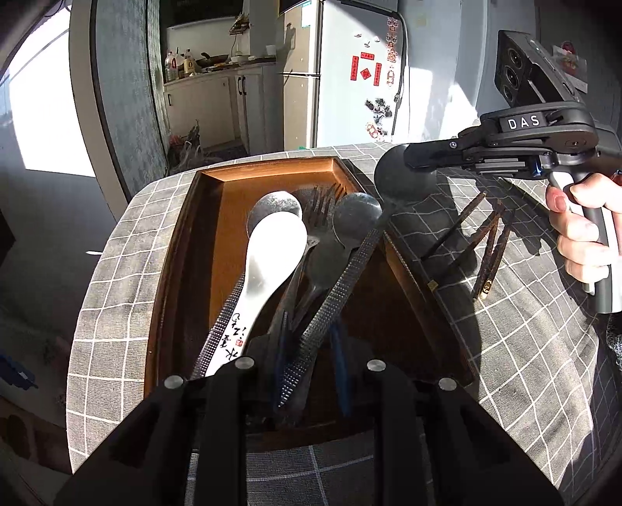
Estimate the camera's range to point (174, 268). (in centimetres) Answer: around 15.1 centimetres
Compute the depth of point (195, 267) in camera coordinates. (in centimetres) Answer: around 17.0 centimetres
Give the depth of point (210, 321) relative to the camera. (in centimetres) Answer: around 14.0 centimetres
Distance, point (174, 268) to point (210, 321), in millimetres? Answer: around 48 millimetres
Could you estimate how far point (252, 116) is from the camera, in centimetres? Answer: around 122.9 centimetres
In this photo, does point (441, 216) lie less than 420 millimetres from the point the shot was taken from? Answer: yes
